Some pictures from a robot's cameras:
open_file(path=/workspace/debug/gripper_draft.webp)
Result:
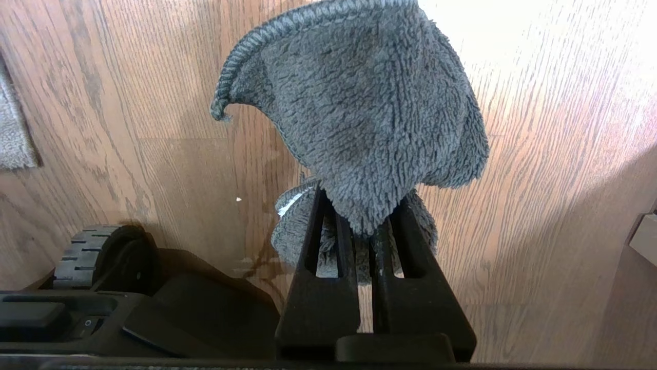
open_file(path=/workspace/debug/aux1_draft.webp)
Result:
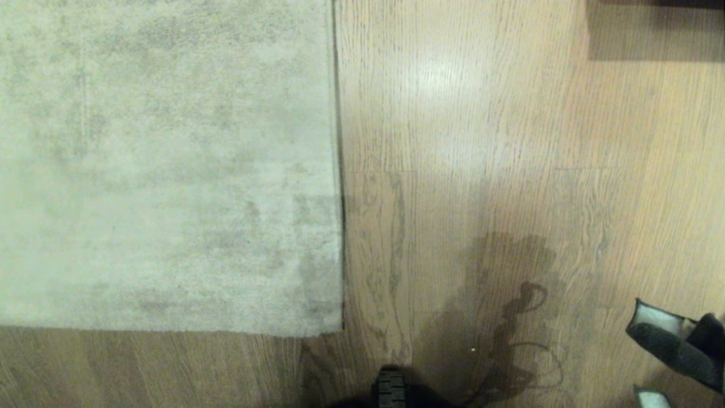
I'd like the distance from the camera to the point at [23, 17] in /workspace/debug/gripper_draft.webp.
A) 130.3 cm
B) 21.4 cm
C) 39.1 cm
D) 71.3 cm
C

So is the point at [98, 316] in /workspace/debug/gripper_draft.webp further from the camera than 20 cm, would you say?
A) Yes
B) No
A

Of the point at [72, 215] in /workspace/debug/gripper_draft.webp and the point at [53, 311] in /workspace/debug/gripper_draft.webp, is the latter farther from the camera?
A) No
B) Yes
A

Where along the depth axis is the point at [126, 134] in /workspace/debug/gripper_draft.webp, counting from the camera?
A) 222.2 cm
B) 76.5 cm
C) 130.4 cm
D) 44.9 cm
D

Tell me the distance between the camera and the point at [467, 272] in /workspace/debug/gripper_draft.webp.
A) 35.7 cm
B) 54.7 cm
B

